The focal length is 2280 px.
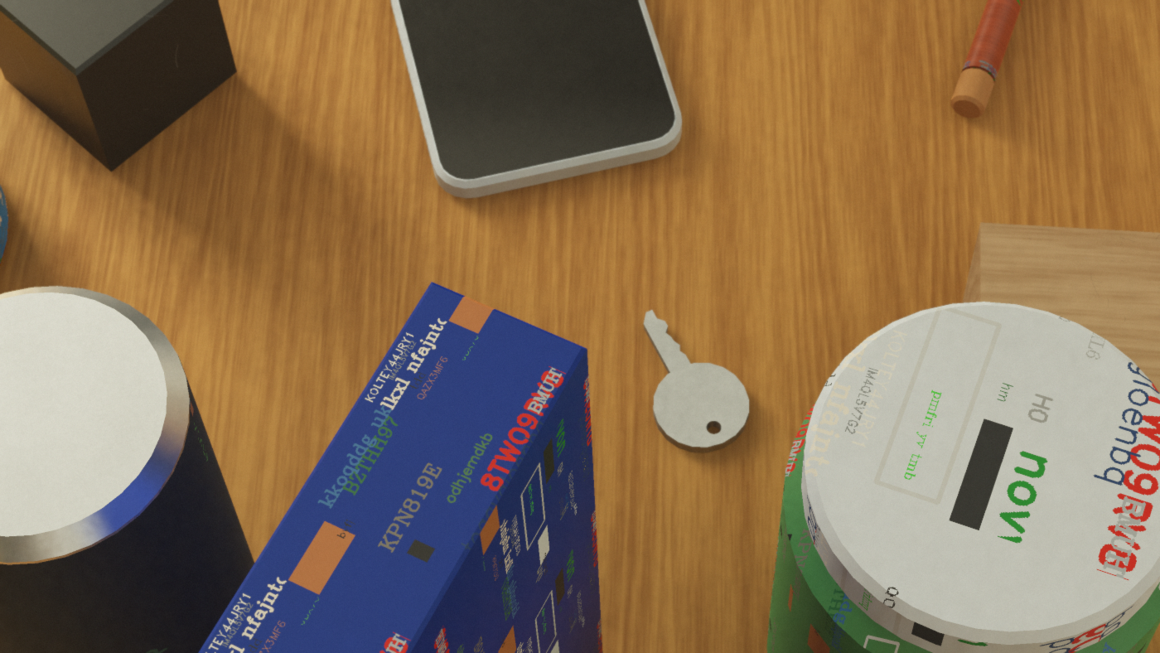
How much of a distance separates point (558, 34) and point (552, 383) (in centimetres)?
26.0

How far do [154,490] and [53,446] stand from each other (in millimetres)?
23

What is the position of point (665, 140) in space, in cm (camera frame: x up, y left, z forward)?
(5.3, -2.4, 64.8)

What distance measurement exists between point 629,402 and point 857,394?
134 mm

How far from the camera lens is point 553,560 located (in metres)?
0.473

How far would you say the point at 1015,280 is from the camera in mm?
574

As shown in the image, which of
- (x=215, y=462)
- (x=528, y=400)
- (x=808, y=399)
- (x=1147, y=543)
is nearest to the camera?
(x=528, y=400)

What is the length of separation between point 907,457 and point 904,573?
2.7cm

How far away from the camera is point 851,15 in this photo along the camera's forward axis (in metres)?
0.678

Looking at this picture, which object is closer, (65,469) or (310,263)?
(65,469)

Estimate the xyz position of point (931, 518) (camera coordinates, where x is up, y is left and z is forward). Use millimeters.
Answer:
(-40, -73, 473)

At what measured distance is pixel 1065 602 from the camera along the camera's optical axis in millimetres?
463

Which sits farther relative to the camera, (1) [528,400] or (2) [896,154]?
(2) [896,154]

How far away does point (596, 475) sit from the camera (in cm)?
60.4

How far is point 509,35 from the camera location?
2.189 ft

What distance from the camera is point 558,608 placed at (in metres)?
0.496

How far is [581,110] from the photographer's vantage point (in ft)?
2.142
